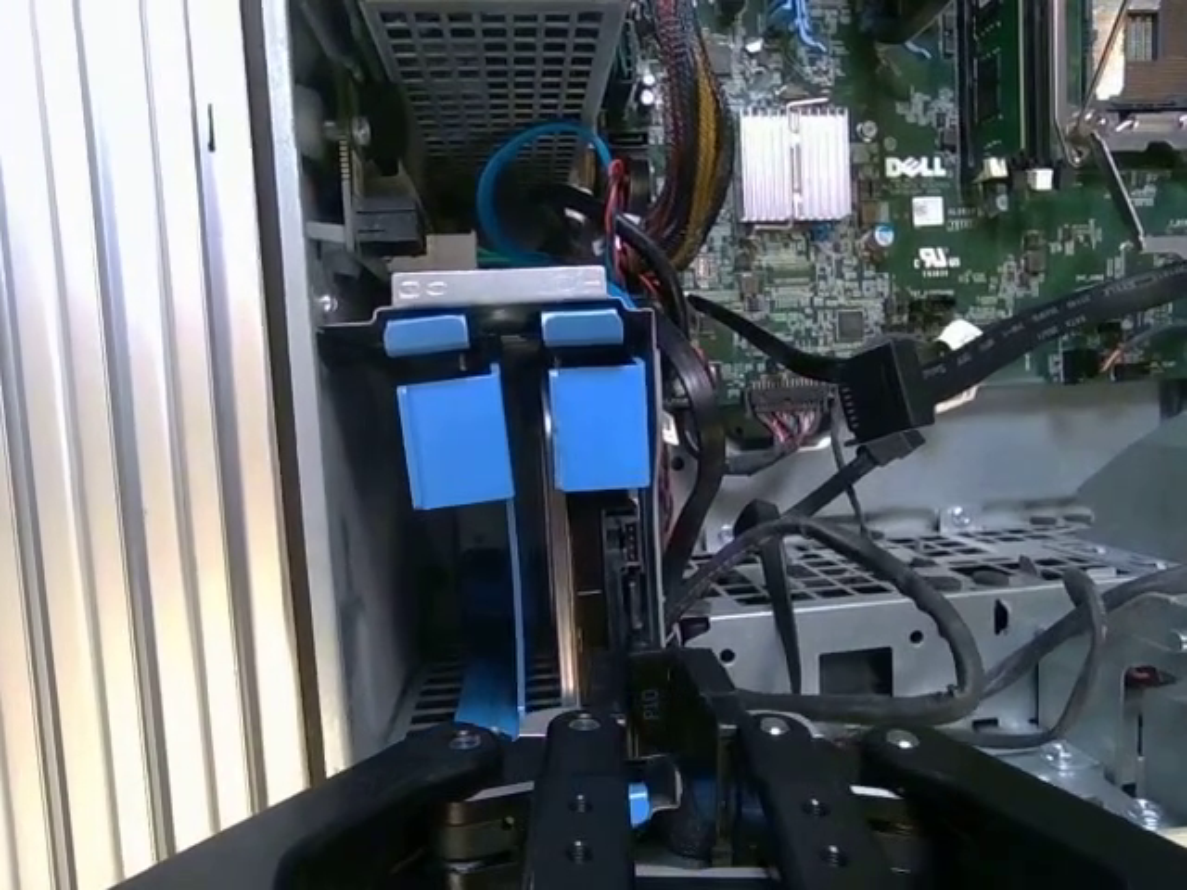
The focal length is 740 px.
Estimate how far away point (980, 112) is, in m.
0.29
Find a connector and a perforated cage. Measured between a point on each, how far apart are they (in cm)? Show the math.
Connector: at (883, 390), depth ≈ 11.5 cm
Perforated cage: at (488, 69), depth ≈ 16.7 cm
Gap in the image plane ≈ 10.4 cm
Depth gap = 16.7 - 11.5 = 5.2 cm
Straight-line distance = √(gap in the image plane² + depth gap²) = √(10.4² + 5.2²) = 11.6 cm
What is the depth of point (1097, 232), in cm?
30.8
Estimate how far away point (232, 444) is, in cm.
29.4
